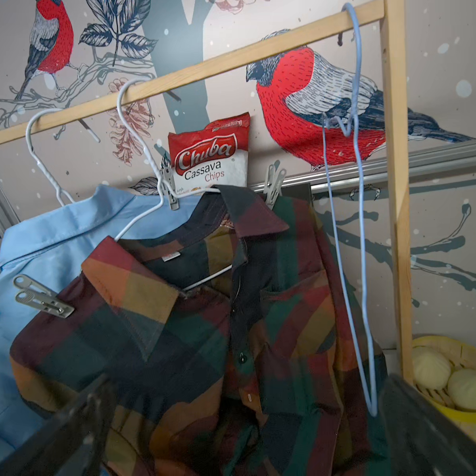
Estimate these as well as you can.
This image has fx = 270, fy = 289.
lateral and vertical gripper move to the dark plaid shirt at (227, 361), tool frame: 2.9 cm to the left and 23.4 cm down
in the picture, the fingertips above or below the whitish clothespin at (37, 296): below
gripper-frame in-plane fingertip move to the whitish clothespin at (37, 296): 19.0 cm to the left and 6.5 cm down
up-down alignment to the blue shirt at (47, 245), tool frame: 5.6 cm down
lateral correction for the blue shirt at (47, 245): left
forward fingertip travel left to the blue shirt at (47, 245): 20.0 cm
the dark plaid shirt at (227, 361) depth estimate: 38.3 cm
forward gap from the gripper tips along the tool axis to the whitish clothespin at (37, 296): 12.7 cm
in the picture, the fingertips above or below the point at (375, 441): above
